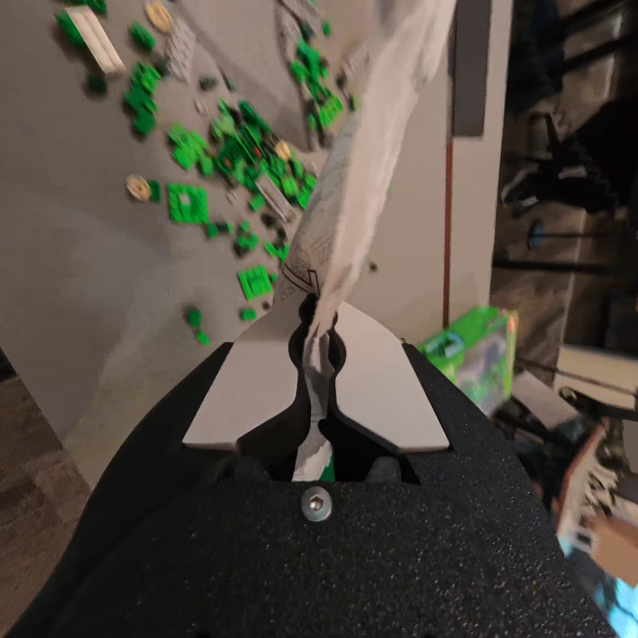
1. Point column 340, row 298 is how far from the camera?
Close to 3.6 inches.
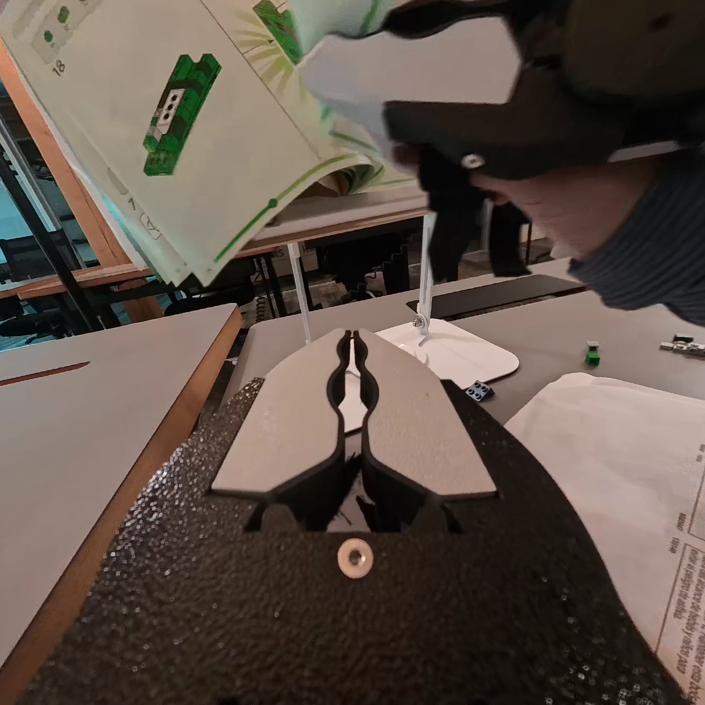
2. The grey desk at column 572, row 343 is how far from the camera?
Close to 12.2 inches.
